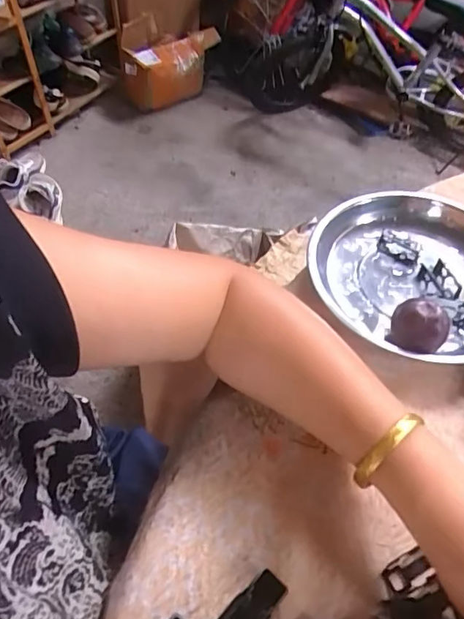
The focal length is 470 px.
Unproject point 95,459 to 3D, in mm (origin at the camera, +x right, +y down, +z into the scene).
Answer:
(-85, 94, 299)

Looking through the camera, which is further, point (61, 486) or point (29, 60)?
point (29, 60)

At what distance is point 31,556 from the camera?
25.3cm

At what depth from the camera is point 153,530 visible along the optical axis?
0.311m

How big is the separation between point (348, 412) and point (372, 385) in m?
0.028

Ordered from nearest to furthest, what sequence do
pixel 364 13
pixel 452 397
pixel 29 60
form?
pixel 452 397 < pixel 29 60 < pixel 364 13

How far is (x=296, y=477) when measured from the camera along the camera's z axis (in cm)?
32.9

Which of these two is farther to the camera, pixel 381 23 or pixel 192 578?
pixel 381 23

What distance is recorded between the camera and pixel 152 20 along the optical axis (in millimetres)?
1625

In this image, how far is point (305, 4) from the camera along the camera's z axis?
65.61 inches

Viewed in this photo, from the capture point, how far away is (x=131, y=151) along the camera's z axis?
167.4cm

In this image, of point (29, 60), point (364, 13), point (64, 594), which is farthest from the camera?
point (364, 13)

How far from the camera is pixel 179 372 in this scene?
3.216 feet

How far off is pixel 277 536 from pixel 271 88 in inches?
71.85

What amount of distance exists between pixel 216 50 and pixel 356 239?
62.24 inches

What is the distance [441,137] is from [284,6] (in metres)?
0.814

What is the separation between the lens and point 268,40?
5.796 feet

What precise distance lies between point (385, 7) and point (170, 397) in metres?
1.422

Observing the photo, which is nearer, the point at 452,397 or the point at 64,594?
the point at 64,594

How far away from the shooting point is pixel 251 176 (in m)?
1.681

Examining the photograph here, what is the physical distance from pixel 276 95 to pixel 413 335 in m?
1.728

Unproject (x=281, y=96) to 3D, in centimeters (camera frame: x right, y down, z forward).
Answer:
(19.6, -84.9, 186.2)

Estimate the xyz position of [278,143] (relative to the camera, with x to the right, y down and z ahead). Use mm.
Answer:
(182, -653, 1843)
